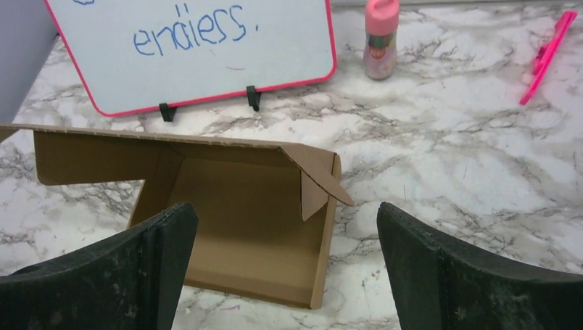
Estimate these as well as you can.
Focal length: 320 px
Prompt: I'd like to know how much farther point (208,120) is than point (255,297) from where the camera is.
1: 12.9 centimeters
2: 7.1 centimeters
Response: 1: 12.9 centimeters

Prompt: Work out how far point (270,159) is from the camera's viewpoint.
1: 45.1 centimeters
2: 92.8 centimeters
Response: 1: 45.1 centimeters

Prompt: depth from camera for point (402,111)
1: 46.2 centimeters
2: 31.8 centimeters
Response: 1: 46.2 centimeters

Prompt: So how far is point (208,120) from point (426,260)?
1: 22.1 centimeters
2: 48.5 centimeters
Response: 2: 48.5 centimeters

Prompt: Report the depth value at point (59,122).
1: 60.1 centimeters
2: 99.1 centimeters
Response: 1: 60.1 centimeters

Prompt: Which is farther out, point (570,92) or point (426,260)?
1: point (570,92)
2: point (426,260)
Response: 1: point (570,92)

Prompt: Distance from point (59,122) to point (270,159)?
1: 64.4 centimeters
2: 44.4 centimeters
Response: 2: 44.4 centimeters

